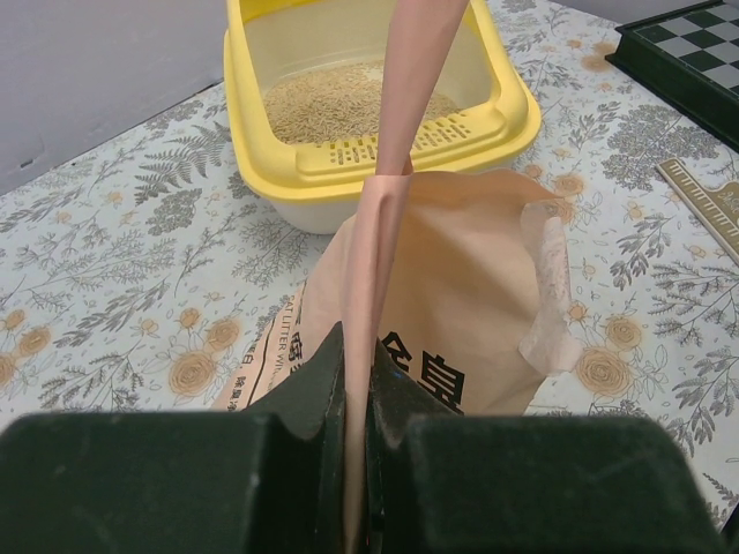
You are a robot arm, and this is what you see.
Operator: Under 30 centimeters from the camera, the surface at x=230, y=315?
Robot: nope
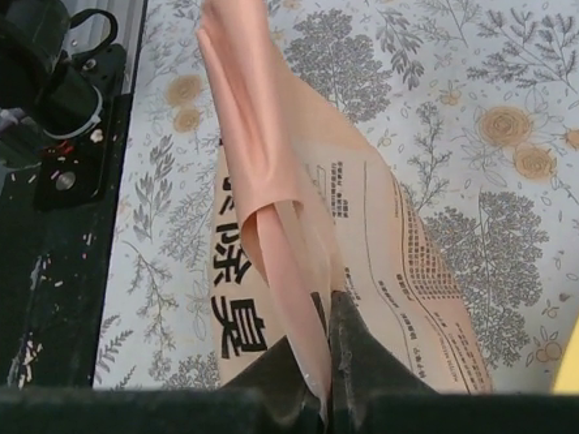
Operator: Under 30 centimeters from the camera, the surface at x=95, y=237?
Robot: nope
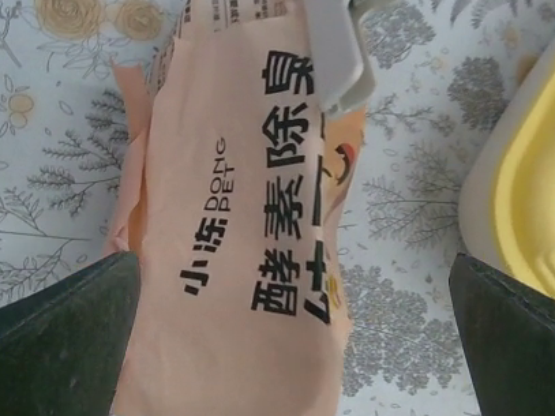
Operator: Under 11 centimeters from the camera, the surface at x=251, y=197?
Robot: nope
